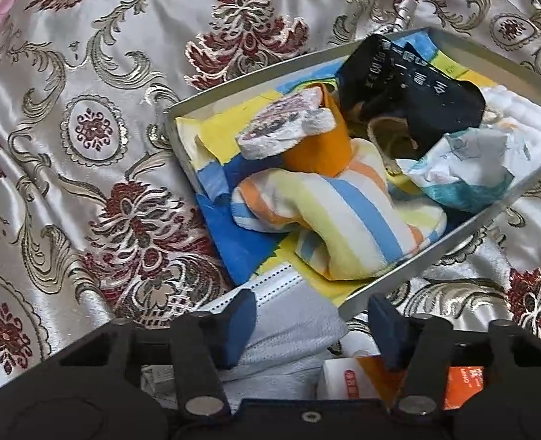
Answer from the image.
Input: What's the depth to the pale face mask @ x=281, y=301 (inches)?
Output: I'd say 5.9in.
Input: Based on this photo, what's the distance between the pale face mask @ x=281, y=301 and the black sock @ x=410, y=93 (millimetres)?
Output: I'd say 166mm.
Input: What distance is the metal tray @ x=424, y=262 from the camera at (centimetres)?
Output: Around 19.6cm.
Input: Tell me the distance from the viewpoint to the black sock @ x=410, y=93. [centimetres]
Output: It's 22.1cm away.
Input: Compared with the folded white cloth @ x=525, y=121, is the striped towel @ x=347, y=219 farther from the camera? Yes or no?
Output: no
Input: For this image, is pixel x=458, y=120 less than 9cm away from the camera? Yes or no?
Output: no
